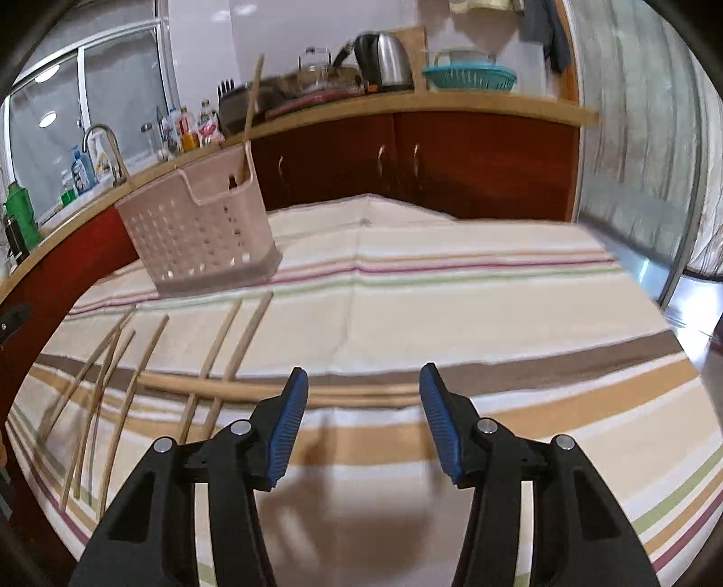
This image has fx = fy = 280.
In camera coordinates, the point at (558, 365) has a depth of 15.3cm.
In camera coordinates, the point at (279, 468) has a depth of 7.0cm.
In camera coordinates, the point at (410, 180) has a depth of 56.5cm.
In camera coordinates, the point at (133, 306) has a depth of 30.4cm.
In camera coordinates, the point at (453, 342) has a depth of 18.6cm.
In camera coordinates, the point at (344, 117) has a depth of 53.8cm.
